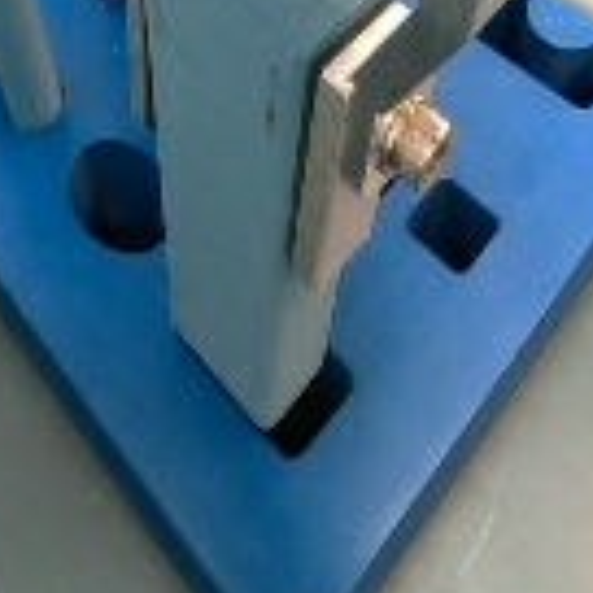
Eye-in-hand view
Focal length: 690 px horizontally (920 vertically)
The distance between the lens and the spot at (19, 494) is 23.2 cm.
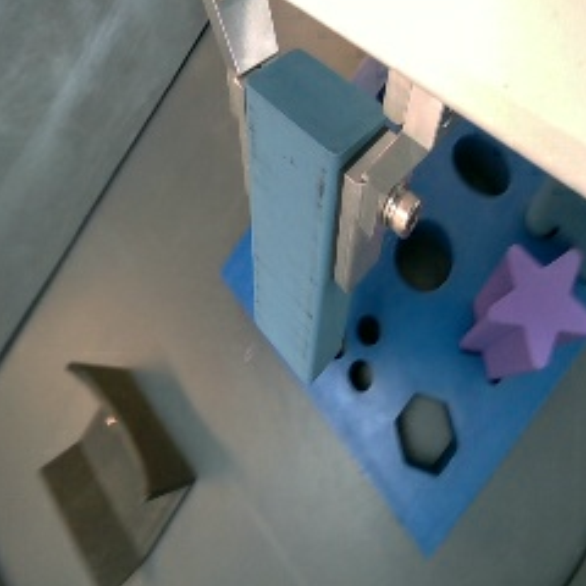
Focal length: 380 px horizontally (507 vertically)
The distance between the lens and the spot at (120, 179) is 44.4 cm.
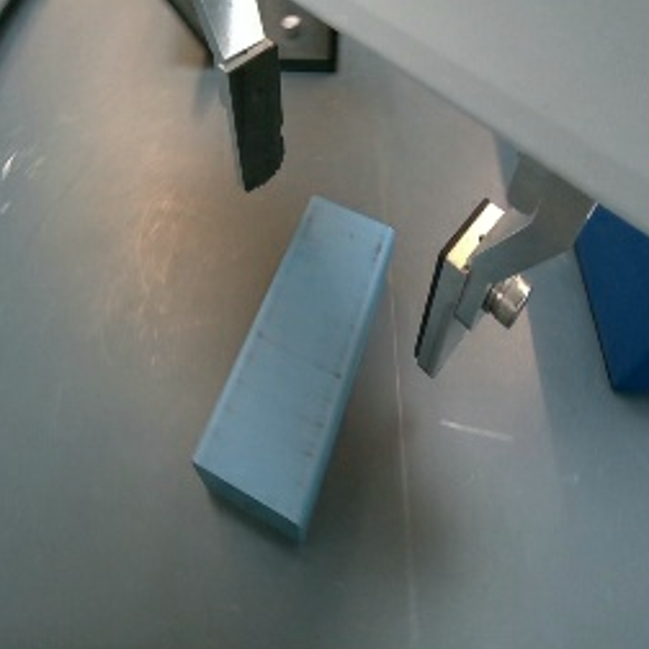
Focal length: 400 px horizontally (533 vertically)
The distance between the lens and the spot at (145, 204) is 20.9 cm.
